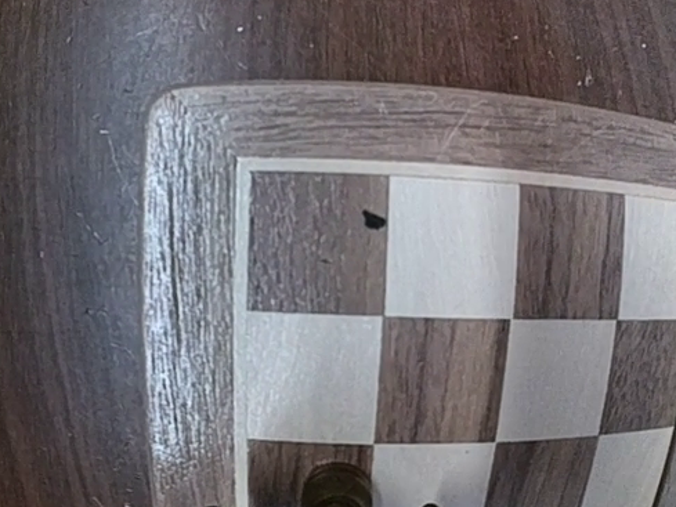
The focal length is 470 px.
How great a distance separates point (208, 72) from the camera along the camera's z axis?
0.403ft

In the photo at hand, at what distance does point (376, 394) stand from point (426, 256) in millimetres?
33

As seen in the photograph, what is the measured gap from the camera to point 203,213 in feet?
0.328

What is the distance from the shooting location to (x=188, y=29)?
0.122 meters

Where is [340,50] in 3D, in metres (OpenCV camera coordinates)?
(0.001, -0.057, 0.123)

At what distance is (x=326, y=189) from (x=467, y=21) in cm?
7.2

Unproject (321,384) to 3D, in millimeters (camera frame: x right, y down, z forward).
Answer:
(-4, 29, 101)

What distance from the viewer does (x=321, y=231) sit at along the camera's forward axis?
0.100 m

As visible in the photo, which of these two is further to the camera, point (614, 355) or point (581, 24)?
point (581, 24)

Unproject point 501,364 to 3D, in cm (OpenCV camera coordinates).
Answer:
(3.8, 2.5, 10.2)

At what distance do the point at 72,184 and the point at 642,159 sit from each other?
0.157 meters

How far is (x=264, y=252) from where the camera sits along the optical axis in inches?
3.94

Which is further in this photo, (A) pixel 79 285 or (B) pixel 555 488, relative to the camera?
(A) pixel 79 285

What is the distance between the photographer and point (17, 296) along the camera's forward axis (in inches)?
4.90

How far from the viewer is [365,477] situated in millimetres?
102

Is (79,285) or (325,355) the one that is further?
(79,285)

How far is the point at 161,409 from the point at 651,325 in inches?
4.91

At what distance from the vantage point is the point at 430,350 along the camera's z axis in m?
0.101

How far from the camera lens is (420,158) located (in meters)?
0.100

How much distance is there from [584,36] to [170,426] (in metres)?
0.163

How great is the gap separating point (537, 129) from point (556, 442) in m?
0.076
